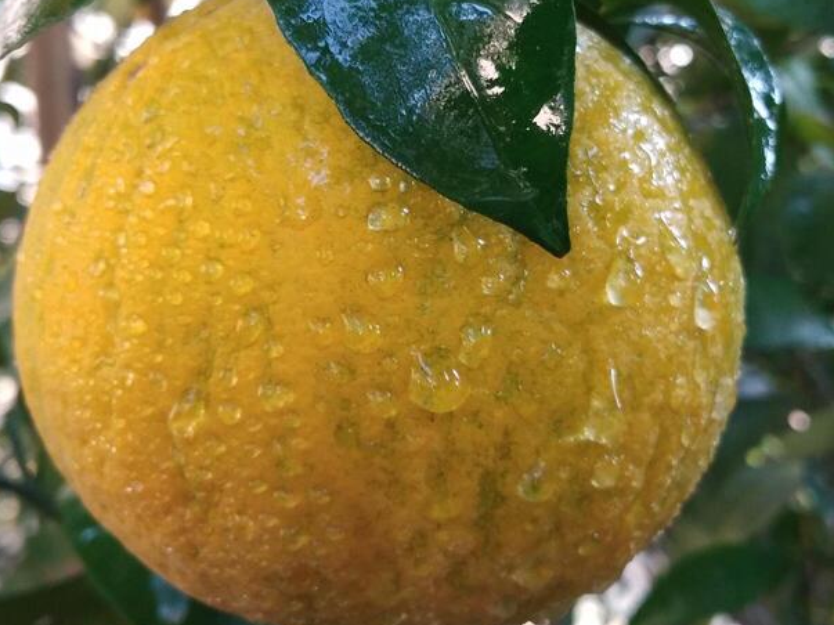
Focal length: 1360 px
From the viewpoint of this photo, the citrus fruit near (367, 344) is 0.168m away.
